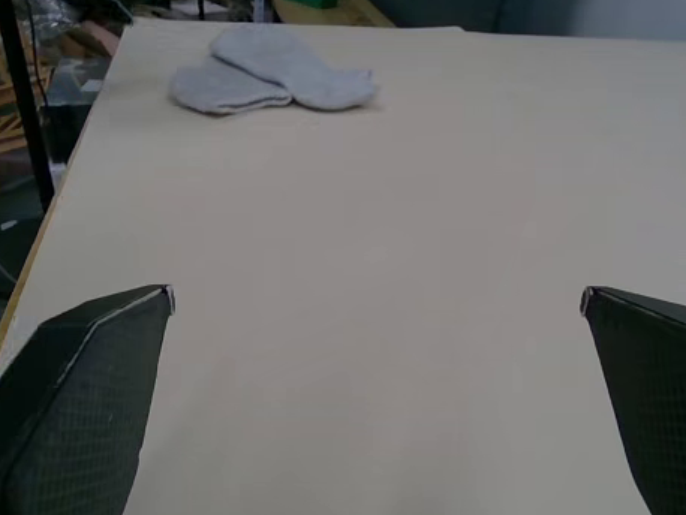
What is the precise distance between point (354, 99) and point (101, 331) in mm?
415

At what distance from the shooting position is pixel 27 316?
0.238 metres

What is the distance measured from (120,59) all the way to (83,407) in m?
0.531

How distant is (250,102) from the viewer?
447 millimetres

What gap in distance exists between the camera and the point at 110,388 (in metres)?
0.076

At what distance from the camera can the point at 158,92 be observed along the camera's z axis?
46.7cm

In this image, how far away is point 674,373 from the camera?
7.5 cm

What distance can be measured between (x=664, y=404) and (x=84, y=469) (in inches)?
2.88

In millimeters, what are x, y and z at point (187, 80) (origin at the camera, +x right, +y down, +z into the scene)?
(-126, -144, 482)

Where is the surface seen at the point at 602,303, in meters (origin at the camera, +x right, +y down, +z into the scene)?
(0.044, 0.008, 0.098)

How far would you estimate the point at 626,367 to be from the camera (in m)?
0.089

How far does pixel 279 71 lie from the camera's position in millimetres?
511

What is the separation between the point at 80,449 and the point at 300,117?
1.292ft

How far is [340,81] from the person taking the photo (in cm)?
50.2

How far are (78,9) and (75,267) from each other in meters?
0.236

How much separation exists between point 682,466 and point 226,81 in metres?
0.467

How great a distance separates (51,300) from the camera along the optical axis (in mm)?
248

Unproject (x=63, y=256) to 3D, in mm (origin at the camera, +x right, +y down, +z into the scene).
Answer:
(-130, 0, 275)
